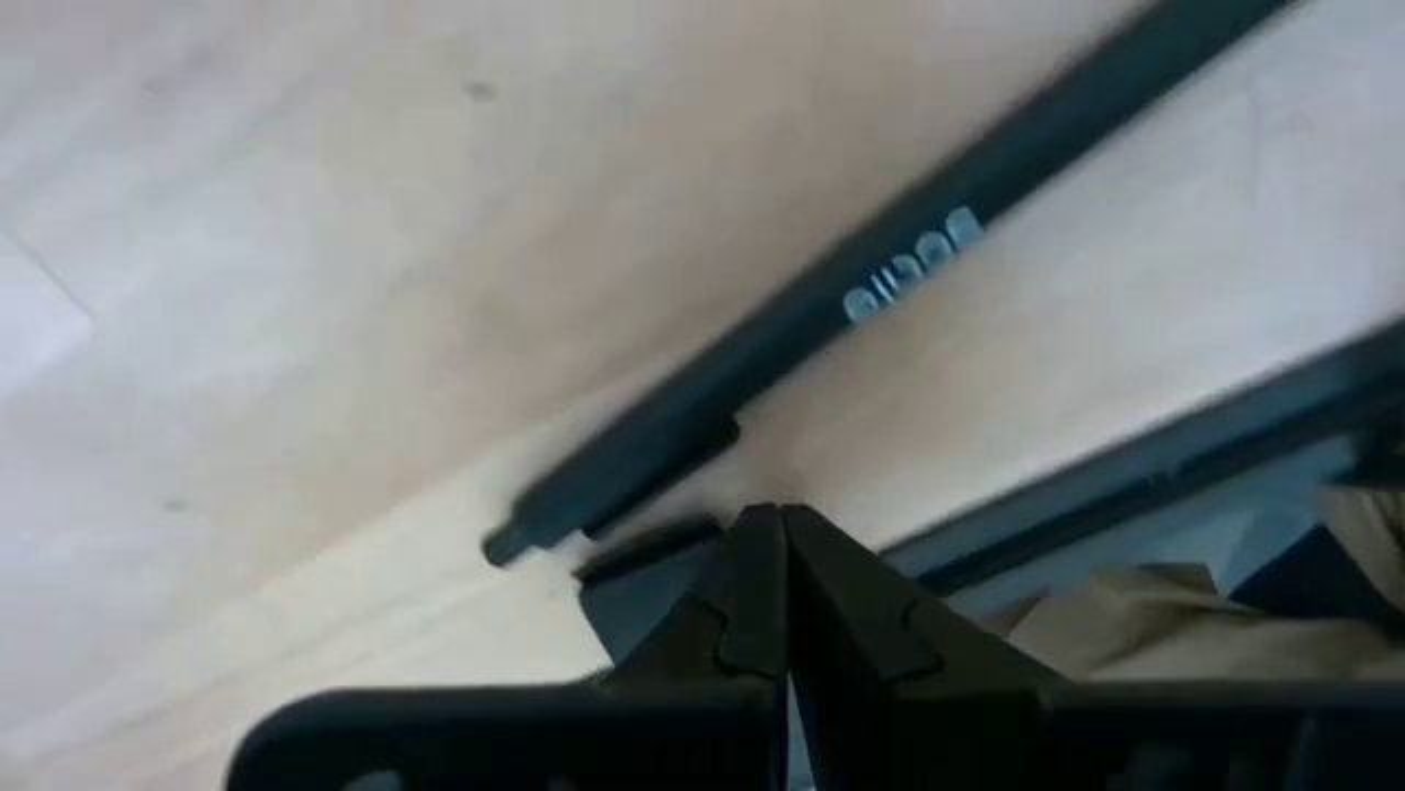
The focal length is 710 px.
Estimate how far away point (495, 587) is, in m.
0.127
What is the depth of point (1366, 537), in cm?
10.1
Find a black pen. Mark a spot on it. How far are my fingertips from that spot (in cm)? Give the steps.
Where the fingertips would meet: pixel (774, 527), depth ≈ 11.0 cm
Black pen: pixel (675, 429), depth ≈ 10.6 cm
Forward = object depth − fingertip depth = 10.6 − 11.0 = -0.4 cm
Right of the fingertips ≈ -1.5 cm
Down from the fingertips ≈ -1.5 cm
Distance = √(forward² + right² + down²) = √((-0.4)² + (-1.5)² + (-1.5)²) = 2.2 cm
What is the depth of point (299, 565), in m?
0.131
